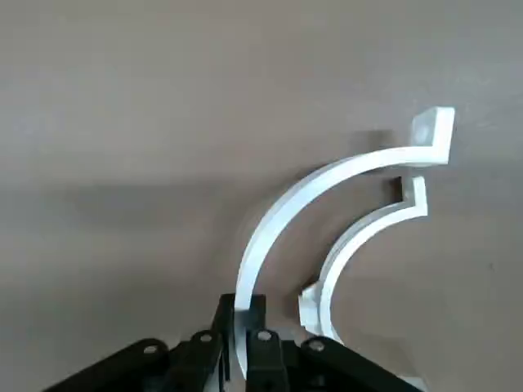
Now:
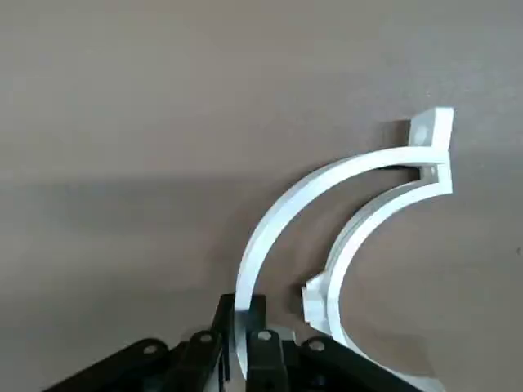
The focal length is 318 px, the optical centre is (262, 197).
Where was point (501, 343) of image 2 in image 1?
[480, 348]
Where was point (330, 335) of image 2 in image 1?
[327, 336]
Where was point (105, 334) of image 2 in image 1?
[128, 333]
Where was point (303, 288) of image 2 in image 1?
[299, 296]
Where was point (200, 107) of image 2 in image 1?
[214, 136]
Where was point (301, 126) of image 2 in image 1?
[301, 153]
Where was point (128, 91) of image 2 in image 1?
[152, 122]
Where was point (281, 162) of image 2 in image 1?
[284, 184]
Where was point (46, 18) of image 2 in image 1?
[83, 59]
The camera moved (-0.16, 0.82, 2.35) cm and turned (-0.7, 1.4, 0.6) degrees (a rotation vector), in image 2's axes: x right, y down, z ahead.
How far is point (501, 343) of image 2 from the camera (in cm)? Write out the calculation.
Match in image 1: (480, 348)
Lens distortion: small
With the camera's turn undone = (480, 348) rotated by (0.7, -1.4, -0.6) degrees = (469, 339)
Disparity in x = 469 − 501 = -32 px
Pixels from centre = 469 − 262 = 207 px
Depth = (focal length × move right − pixels from centre × move ahead) / disparity = (318 × (-0.16) − 207 × 2.35) / (-32) = (-50.88 − 486.45) / (-32) = -537.33 / (-32) = 16.8 cm
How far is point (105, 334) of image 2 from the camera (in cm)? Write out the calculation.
Match in image 1: (128, 333)
Lens distortion: small
With the camera's turn undone = (128, 333) rotated by (0.7, -1.4, -0.6) degrees = (121, 331)
Disparity in x = 121 − 105 = 16 px
Pixels from centre = 121 − 262 = -141 px
Depth = (focal length × move right − pixels from centre × move ahead) / disparity = (318 × (-0.16) − (-141) × 2.35) / 16 = (-50.88 − (-331.35)) / 16 = 280.47 / 16 = 17.5 cm
